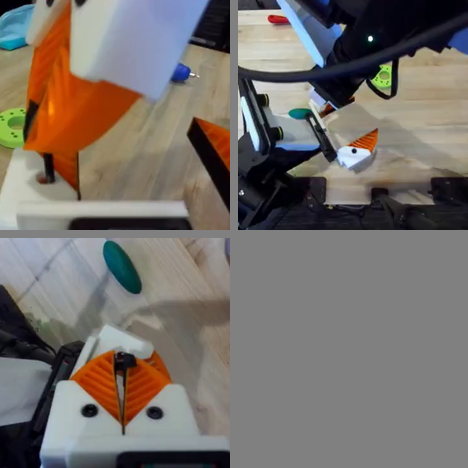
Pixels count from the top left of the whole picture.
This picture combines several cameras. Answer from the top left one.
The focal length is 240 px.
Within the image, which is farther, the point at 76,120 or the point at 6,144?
the point at 6,144

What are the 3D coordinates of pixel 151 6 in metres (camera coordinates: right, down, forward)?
(0.012, -0.036, 0.083)

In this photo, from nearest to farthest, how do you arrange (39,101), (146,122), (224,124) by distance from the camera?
1. (39,101)
2. (146,122)
3. (224,124)

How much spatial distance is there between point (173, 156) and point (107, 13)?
37.2 cm

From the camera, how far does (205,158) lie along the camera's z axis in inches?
5.16

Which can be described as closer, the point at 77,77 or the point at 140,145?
the point at 77,77

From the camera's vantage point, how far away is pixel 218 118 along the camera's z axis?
1.795 ft

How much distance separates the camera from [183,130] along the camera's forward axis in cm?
48.9

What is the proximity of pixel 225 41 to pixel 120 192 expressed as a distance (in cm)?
161.4

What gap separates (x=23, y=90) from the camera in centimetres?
49.7

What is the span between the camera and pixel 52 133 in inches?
4.42

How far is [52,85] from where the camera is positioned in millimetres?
114

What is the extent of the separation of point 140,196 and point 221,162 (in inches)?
9.74

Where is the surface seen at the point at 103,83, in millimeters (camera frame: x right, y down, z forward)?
(-4, -12, 92)

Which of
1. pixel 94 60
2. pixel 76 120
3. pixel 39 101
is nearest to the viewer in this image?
pixel 94 60

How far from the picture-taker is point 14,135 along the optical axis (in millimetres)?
361

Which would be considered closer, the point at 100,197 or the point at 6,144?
the point at 100,197

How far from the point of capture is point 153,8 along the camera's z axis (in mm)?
83

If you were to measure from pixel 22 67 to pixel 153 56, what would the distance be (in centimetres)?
55.1

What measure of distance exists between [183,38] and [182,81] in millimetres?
569

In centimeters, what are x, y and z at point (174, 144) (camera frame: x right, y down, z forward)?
(10.4, 5.2, 45.1)

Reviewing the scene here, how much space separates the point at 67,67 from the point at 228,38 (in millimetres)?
1933

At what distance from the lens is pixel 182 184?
14.95 inches
